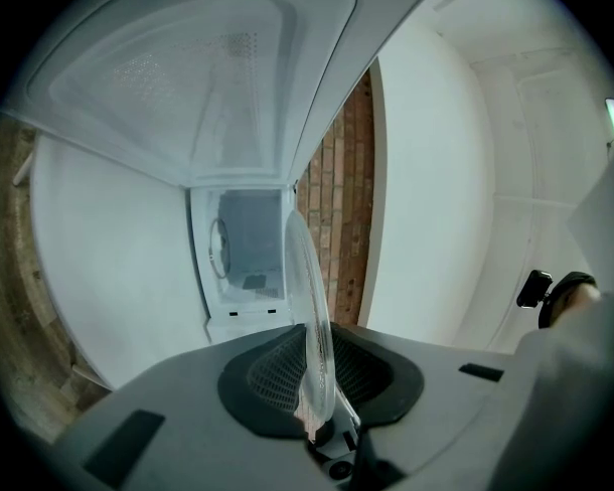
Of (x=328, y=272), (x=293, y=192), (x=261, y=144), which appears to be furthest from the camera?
(x=328, y=272)

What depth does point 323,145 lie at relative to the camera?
2.069ft

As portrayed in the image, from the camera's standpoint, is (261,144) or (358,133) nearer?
(261,144)

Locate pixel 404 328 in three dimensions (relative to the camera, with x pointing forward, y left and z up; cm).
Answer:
(82.9, -64.2, -55.5)

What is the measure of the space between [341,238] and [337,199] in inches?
7.61

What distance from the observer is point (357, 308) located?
33.92 inches

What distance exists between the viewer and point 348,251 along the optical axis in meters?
0.77

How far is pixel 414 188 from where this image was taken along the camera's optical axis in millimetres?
621

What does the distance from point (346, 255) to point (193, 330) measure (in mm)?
696

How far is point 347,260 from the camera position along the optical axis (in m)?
0.78

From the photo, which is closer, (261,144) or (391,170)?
(261,144)

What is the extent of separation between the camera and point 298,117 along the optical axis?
0.12 meters

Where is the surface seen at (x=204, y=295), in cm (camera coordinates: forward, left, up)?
(35.2, 27.1, -13.2)

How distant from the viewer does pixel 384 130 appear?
564 millimetres

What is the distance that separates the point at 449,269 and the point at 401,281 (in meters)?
0.51

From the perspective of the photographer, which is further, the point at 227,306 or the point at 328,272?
the point at 328,272

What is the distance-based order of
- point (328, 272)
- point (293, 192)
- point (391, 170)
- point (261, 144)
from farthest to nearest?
point (328, 272) → point (391, 170) → point (293, 192) → point (261, 144)

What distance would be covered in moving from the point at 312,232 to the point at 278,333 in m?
0.63

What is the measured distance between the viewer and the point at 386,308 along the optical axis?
29.10 inches

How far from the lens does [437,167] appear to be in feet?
2.06

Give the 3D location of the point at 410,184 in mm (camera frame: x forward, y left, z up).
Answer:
(613, -491, 294)

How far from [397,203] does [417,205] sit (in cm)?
13.9

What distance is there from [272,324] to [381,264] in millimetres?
553
